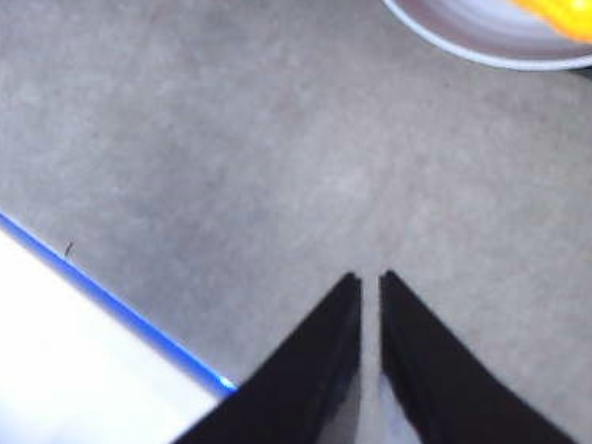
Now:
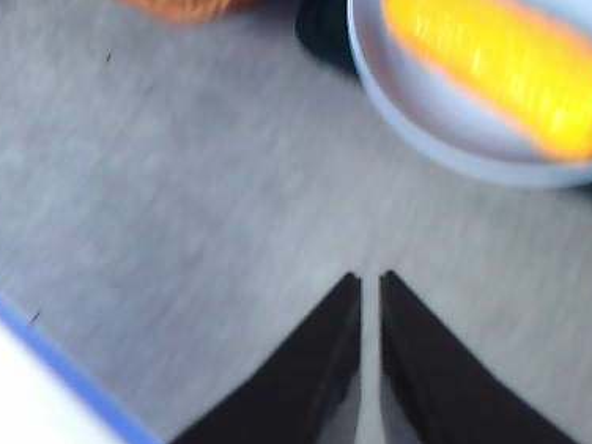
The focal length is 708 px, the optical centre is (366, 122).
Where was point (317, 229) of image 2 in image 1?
[336, 141]
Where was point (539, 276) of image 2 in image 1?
[566, 168]
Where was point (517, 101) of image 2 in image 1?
out of view
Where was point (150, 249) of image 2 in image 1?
[173, 175]
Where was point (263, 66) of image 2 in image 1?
out of view
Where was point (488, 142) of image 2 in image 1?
[506, 36]
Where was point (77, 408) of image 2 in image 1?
[118, 332]
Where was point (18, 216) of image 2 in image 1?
[40, 153]
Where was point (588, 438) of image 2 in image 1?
out of view
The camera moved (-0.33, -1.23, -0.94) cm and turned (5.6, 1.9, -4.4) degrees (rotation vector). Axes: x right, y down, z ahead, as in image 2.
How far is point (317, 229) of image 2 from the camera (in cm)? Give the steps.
Match in image 1: (336, 141)
Lens distortion: small
With the camera's turn undone = (336, 141) rotated by (-5.6, -1.9, 4.4) degrees = (308, 207)
Disparity in y = 207 - 229 = -22 px
Pixels from centre = 207 - 122 = 85 px
Depth = (focal length * move down - pixels from centre * move ahead) / disparity = (708 * (-1.23) - 85 * (-0.94)) / (-22) = (-870.84 - (-79.9)) / (-22) = -790.94 / (-22) = 36.0 cm
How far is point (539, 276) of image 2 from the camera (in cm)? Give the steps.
Match in image 1: (566, 168)
Lens distortion: small
With the camera's turn undone = (566, 168) rotated by (-5.6, -1.9, 4.4) degrees = (536, 252)
Disparity in y = 252 - 276 = -24 px
Pixels from centre = 252 - 122 = 130 px
Depth = (focal length * move down - pixels from centre * move ahead) / disparity = (708 * (-1.23) - 130 * (-0.94)) / (-24) = (-870.84 - (-122.2)) / (-24) = -748.64 / (-24) = 31.2 cm
